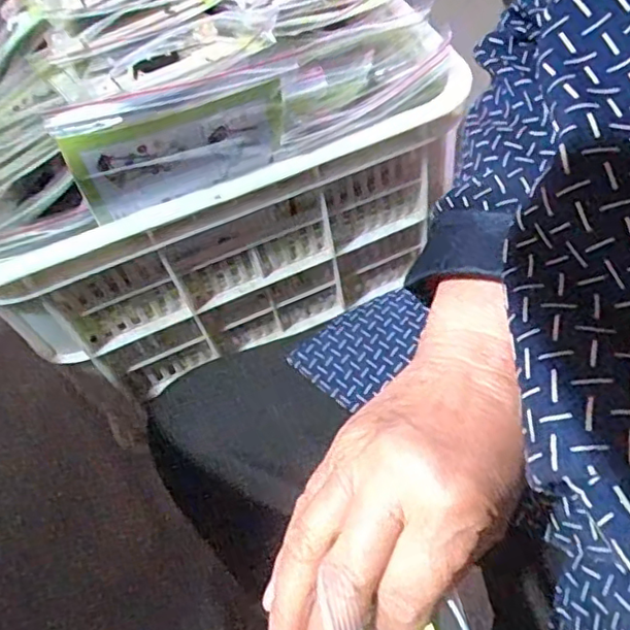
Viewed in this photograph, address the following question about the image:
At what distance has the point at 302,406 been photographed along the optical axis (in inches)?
20.58

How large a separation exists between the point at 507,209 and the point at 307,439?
286 millimetres

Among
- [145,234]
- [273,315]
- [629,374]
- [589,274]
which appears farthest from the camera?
[273,315]

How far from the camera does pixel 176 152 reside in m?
0.403

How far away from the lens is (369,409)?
0.272 metres

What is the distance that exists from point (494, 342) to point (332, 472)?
88 millimetres

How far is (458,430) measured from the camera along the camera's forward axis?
0.797 feet

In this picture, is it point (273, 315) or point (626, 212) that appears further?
point (273, 315)

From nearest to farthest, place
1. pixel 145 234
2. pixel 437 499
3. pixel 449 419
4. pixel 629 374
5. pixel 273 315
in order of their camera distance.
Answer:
pixel 629 374 → pixel 437 499 → pixel 449 419 → pixel 145 234 → pixel 273 315

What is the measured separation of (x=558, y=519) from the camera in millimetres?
317

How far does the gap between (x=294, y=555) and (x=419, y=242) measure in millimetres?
403

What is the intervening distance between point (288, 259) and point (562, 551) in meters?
0.315

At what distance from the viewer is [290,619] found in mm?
250

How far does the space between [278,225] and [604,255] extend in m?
0.364

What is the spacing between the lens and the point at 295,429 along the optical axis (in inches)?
20.34

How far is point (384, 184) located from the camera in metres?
0.512

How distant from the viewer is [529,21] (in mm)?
329

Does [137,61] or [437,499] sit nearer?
[437,499]

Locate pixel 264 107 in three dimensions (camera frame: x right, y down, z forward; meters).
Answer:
(-0.033, -0.135, 0.401)

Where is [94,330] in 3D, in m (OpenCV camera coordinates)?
(-0.182, 0.012, 0.532)

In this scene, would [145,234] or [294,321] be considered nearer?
[145,234]

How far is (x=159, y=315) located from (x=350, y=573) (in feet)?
1.141

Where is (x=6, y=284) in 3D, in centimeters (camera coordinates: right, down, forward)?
(-21.0, -2.2, 43.8)
